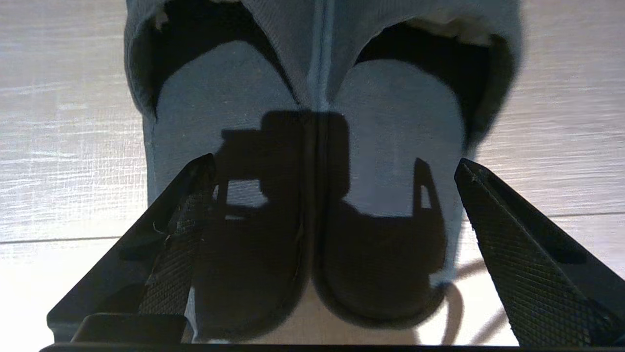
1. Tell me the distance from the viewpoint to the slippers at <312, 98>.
6.1 inches.
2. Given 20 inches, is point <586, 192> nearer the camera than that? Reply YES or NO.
YES.
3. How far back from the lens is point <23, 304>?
6.1 inches.
